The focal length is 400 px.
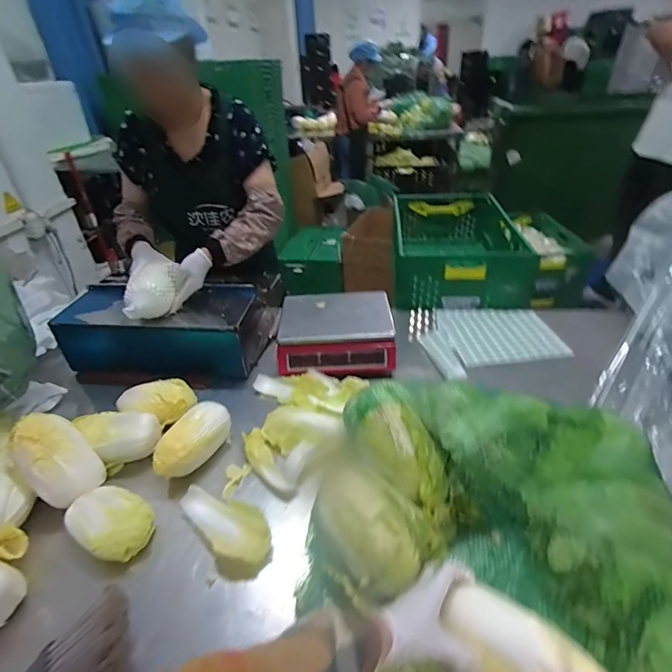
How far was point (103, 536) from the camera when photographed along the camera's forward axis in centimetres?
62.8

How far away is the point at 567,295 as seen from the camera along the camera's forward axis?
1.882 m

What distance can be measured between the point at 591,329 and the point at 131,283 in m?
1.384

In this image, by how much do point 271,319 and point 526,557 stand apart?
0.818 metres

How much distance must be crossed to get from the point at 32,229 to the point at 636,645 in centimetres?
188.1

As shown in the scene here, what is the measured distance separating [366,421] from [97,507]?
472mm

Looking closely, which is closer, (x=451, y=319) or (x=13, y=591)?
(x=13, y=591)

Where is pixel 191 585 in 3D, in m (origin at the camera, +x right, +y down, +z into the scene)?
(-0.224, 0.389, 0.619)

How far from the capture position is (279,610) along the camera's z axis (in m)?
0.595

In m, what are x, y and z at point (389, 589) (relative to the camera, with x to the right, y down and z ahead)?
(0.071, 0.333, 0.522)

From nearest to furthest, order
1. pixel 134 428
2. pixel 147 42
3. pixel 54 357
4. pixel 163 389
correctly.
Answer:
pixel 134 428
pixel 163 389
pixel 147 42
pixel 54 357

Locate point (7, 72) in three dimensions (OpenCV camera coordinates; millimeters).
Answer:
(-1285, -1032, 1559)

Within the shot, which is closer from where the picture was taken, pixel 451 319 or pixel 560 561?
pixel 560 561

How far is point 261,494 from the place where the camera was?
0.754m

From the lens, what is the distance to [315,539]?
605mm

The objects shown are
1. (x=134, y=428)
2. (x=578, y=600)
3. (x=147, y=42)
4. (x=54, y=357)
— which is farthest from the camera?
(x=54, y=357)

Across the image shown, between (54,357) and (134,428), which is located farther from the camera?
(54,357)

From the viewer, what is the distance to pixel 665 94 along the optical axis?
1.528 metres

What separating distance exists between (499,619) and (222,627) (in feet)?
1.269

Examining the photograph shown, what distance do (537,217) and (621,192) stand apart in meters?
0.500

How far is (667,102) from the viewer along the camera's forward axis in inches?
59.95

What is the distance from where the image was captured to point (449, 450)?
2.003 feet

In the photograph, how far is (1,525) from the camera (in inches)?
26.08
